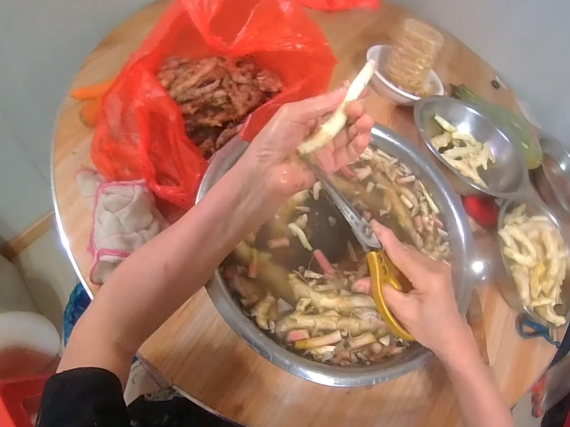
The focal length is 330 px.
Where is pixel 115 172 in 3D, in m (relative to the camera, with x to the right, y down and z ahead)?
(-0.247, -0.062, 0.440)

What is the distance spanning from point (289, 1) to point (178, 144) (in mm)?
226

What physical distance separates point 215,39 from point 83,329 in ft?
1.03

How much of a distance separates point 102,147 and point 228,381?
379 mm

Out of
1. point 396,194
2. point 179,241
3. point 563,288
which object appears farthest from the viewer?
point 563,288

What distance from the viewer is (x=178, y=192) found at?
1.370ft

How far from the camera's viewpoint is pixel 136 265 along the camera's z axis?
286mm

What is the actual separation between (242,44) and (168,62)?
0.30 m

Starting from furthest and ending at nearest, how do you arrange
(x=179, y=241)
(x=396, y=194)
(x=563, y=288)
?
(x=563, y=288), (x=396, y=194), (x=179, y=241)

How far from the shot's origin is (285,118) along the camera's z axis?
0.30 meters

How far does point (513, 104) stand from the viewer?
86.0 centimetres

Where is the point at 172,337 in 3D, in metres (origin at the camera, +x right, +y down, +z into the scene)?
(-0.144, 0.160, 0.392)

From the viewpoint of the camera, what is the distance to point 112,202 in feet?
1.30

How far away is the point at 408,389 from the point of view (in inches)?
16.33

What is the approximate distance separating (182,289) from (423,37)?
626mm

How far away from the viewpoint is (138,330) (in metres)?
0.28

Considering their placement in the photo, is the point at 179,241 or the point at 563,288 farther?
the point at 563,288

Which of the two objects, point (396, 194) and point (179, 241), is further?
point (396, 194)

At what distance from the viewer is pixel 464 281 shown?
0.40 m

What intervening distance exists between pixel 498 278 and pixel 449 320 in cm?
34.1

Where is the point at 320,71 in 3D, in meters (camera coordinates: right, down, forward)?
(0.048, -0.188, 0.412)

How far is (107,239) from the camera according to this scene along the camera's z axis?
1.275ft
